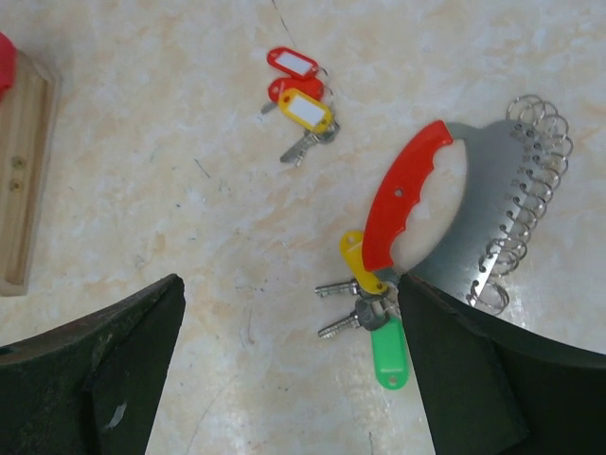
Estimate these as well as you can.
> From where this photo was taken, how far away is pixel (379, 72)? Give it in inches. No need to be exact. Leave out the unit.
11
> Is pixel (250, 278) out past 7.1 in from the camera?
yes
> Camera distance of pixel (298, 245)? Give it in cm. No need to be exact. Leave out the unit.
29
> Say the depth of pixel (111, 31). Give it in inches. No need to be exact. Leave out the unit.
15
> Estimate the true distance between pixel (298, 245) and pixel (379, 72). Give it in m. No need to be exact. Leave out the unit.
0.15
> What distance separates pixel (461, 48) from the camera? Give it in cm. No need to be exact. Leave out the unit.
27
